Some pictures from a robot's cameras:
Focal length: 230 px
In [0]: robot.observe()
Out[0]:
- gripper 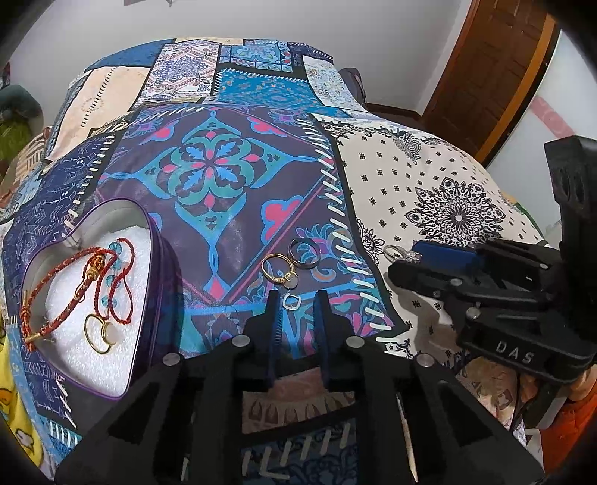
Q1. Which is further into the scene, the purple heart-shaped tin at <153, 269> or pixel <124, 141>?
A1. pixel <124, 141>

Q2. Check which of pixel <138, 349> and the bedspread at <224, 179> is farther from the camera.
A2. the bedspread at <224, 179>

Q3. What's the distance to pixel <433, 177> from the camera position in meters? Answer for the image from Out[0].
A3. 0.214 metres

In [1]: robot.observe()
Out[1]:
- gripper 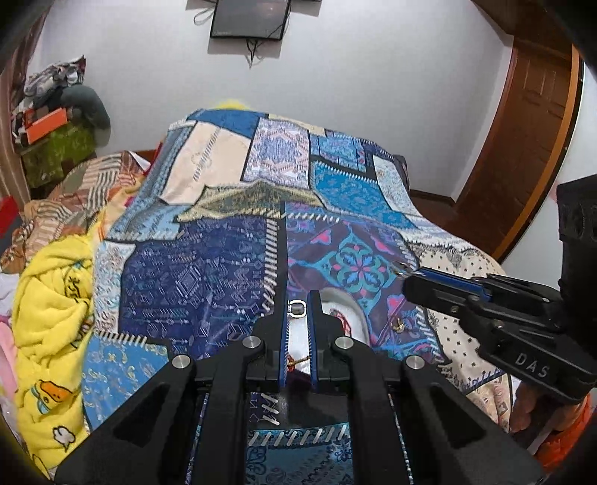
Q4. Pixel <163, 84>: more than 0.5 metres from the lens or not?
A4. yes

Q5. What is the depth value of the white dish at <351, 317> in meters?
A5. 0.202 metres

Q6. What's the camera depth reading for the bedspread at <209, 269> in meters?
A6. 0.231 metres

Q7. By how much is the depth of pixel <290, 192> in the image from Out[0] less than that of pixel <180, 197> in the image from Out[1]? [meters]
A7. 0.242 metres

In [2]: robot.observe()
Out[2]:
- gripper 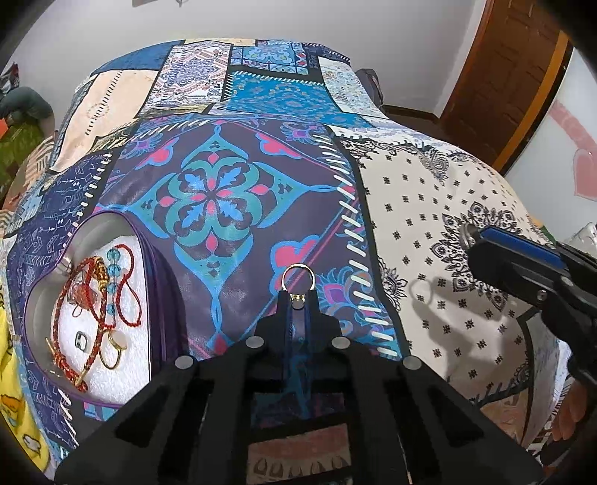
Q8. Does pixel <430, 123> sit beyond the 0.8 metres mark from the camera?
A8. yes

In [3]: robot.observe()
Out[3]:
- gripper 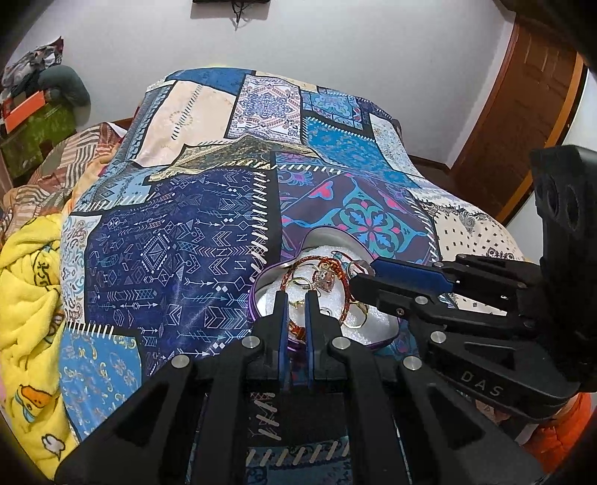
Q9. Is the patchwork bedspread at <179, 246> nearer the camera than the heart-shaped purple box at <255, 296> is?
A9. no

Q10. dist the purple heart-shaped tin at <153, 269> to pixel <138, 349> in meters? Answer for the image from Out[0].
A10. 0.035 metres

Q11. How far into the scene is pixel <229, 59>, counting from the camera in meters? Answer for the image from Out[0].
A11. 0.407 metres

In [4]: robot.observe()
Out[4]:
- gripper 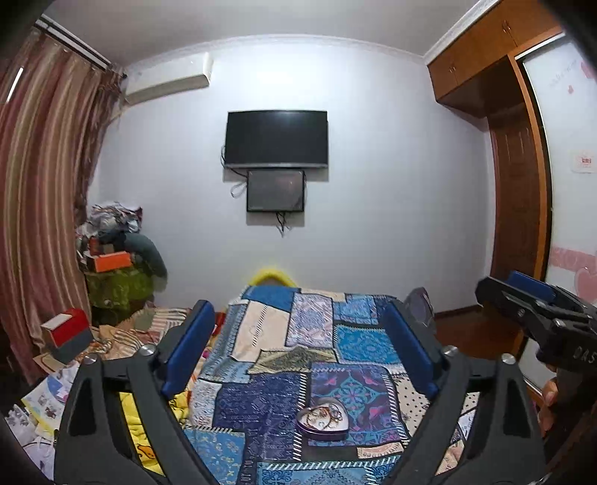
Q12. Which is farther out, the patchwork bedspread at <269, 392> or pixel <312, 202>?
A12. pixel <312, 202>

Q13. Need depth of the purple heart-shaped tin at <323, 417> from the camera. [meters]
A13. 0.334 metres

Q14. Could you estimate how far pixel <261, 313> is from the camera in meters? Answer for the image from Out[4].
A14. 0.827 metres

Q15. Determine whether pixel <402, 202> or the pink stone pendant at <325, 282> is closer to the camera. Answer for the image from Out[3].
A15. the pink stone pendant at <325, 282>

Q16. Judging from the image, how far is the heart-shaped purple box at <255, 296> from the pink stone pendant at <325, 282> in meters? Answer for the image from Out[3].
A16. 0.048 metres

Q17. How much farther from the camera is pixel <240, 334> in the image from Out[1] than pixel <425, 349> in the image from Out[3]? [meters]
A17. 0.115 metres

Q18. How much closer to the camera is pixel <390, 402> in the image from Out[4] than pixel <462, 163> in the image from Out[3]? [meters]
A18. 1.272 metres

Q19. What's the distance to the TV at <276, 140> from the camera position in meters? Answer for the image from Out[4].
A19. 1.489 metres

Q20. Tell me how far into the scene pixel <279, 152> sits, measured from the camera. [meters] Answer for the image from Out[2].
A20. 0.161 metres

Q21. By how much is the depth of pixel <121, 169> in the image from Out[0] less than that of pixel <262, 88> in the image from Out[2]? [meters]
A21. 0.265 metres

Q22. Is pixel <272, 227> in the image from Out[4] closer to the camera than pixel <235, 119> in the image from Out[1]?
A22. no

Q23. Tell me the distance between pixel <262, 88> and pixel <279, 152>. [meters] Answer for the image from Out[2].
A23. 0.349 metres

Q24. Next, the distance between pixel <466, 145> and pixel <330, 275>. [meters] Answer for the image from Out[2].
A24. 1.966 metres

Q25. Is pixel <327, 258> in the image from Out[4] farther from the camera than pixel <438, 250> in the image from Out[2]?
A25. yes

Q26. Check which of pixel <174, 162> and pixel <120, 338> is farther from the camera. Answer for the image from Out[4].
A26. pixel <174, 162>

